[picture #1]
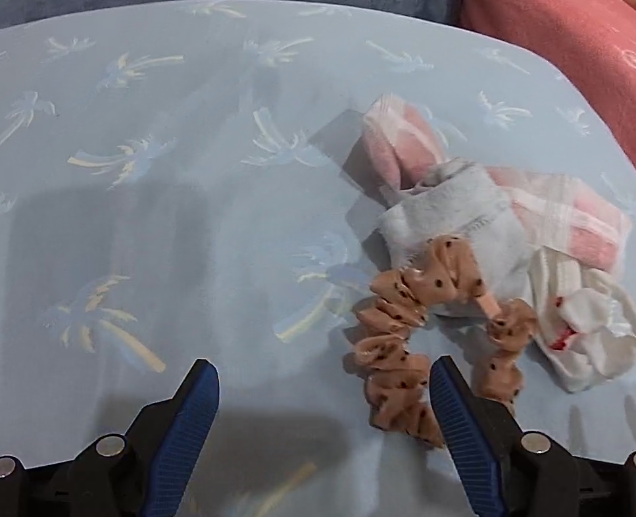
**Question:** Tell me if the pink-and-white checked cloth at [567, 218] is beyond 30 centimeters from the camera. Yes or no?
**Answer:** no

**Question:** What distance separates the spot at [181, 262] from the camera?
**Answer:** 15.4 centimeters

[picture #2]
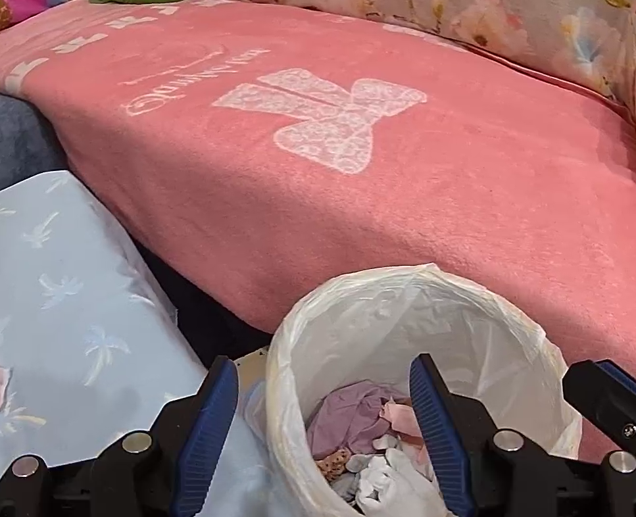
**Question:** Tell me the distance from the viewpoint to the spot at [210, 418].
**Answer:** 9.6 centimeters

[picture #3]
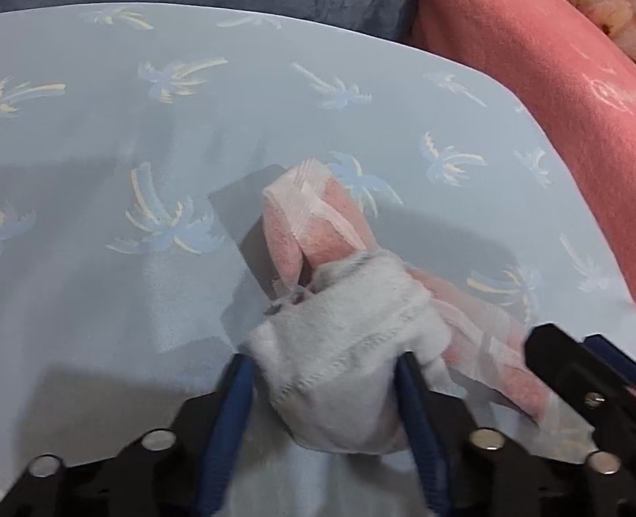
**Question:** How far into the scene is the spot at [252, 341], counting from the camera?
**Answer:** 12.0 centimeters

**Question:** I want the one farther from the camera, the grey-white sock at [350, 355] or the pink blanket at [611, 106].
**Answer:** the pink blanket

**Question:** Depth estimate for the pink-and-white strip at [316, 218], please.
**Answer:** 13.8 centimeters

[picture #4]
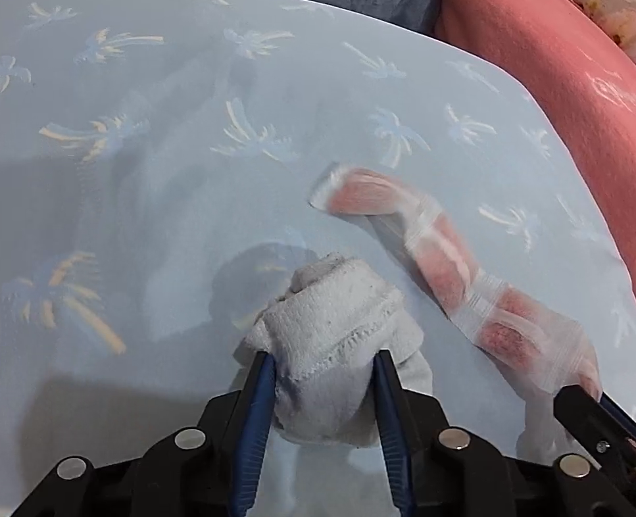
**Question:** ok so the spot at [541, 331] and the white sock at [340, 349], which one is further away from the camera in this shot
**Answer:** the spot at [541, 331]

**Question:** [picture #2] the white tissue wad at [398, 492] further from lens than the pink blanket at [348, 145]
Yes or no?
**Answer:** no

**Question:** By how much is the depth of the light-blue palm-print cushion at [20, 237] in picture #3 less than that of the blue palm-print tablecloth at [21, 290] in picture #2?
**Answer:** 16.6 centimeters

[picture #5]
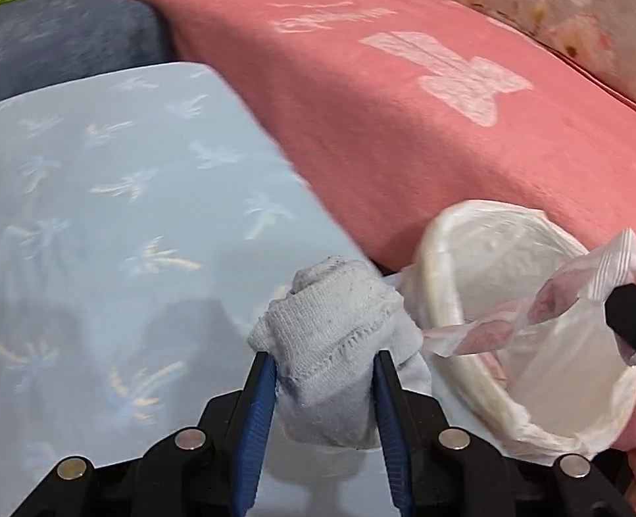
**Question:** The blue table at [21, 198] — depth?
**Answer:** 26.8 centimeters

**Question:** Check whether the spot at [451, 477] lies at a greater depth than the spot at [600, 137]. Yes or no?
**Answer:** no

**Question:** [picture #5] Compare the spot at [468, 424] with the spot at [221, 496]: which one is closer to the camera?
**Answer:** the spot at [221, 496]

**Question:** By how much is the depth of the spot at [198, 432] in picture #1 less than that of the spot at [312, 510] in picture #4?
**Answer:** 2.7 centimeters

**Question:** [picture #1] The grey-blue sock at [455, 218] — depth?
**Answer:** 13.9 centimeters

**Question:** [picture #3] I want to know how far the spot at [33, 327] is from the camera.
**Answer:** 11.1 centimeters

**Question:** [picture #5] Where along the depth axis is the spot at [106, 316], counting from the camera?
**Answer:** 23.1 centimeters

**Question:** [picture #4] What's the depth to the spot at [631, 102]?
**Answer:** 43.1 centimeters

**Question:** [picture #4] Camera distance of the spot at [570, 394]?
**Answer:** 14.4 centimeters

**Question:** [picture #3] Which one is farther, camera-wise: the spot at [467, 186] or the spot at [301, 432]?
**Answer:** the spot at [467, 186]

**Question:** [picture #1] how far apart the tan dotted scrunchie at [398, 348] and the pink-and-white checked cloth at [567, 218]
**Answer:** 10.3 centimeters

